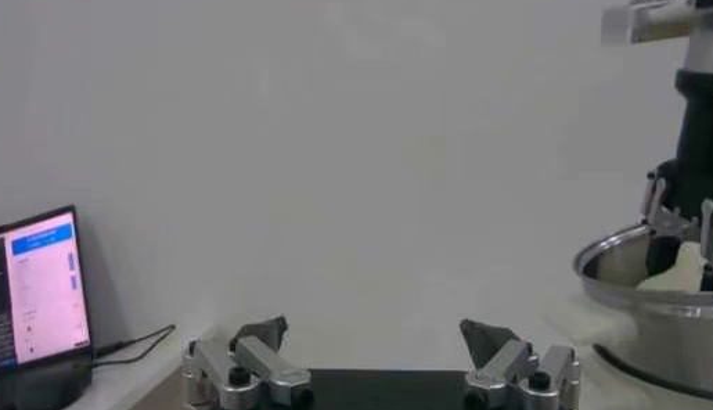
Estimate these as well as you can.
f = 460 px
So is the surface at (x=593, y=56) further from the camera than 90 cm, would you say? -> no
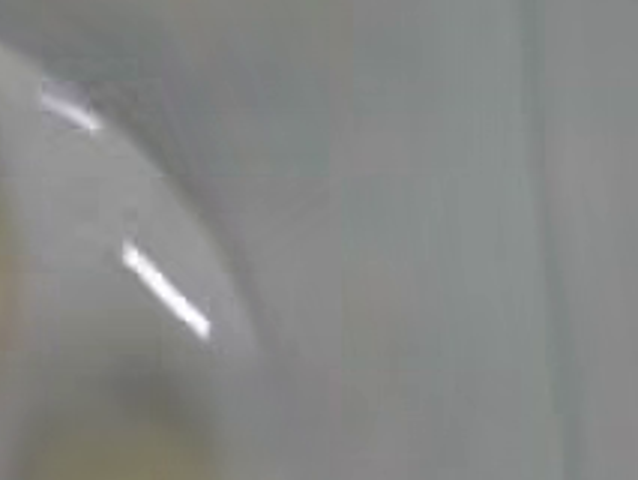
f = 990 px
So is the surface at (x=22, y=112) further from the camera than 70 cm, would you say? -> no
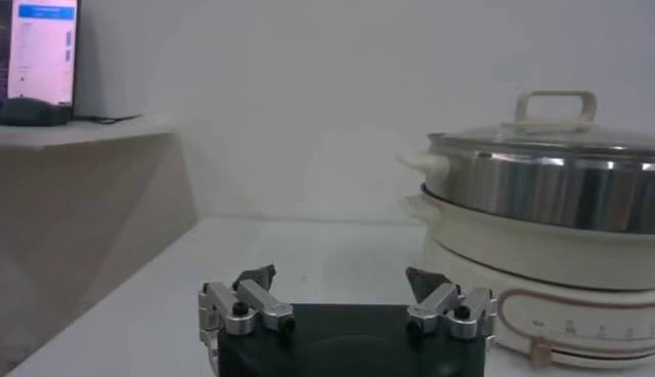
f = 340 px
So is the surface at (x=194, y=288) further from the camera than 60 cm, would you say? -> no
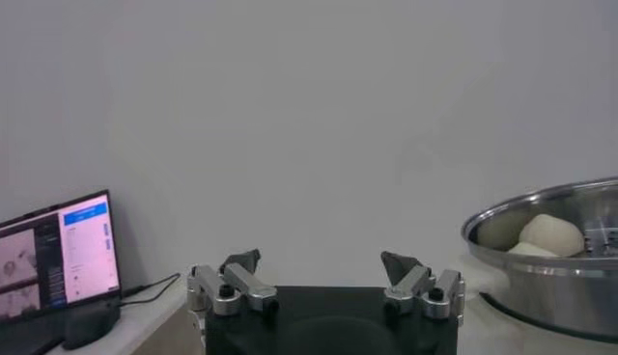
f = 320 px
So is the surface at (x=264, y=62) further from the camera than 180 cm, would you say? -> no
